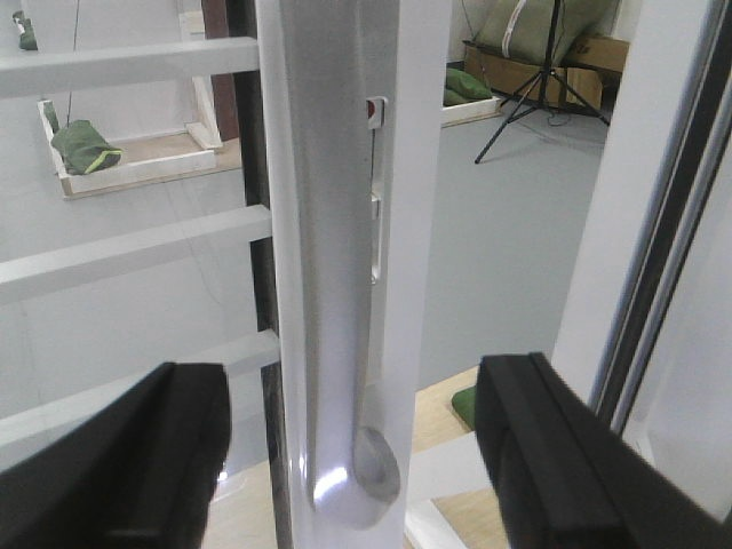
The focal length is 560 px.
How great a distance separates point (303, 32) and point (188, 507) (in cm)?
19.6

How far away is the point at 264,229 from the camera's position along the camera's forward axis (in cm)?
23.4

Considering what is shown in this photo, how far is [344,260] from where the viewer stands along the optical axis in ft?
0.850

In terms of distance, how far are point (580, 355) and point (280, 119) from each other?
0.372 m

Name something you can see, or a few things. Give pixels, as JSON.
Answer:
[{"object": "narrow lock plate", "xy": [375, 199]}, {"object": "transparent door", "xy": [400, 137]}]

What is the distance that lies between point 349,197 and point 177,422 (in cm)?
16.6

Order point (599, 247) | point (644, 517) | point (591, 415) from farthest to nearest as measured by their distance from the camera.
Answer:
point (599, 247), point (591, 415), point (644, 517)

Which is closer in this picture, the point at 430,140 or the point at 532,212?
the point at 430,140

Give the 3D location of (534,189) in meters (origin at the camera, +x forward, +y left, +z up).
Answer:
(2.256, -0.741, 0.256)

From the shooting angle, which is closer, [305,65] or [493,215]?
[305,65]

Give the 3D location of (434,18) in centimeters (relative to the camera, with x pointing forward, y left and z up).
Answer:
(23.5, -3.5, 9.8)

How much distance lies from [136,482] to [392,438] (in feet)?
0.788

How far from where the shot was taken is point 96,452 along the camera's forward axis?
8.1 cm

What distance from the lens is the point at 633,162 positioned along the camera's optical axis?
39.8 centimetres

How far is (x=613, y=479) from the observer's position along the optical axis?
0.076m

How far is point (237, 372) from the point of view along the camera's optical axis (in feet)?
1.002

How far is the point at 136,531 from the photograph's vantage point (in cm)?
7.6

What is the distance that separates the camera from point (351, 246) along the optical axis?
25.9cm
